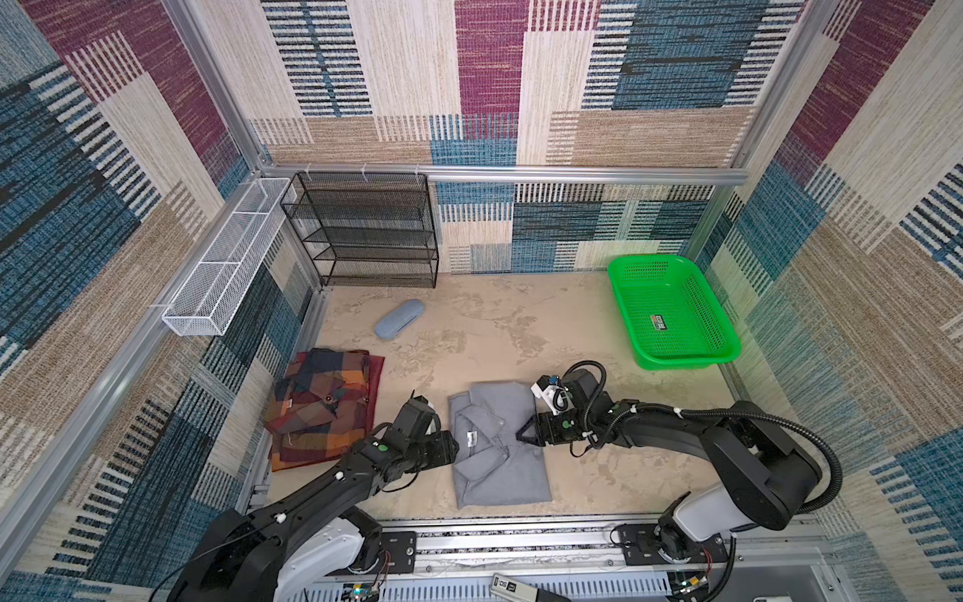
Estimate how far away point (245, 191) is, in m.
0.878
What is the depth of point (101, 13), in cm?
57.2
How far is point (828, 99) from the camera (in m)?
0.729
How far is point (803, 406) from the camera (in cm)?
80.8
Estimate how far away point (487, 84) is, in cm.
82.3
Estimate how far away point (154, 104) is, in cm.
65.9
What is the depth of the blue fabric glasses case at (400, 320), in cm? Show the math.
Edges: (377, 338), (422, 301)
Physical span ~ 17.6 cm
Span in pixels = sqrt((422 - 377)**2 + (338 - 301)**2) = 58 px
Focal length ~ 380 px
Distance from the camera = focal length * physical span / span in pixels = 380 * 17.6 / 58 = 115.3 cm
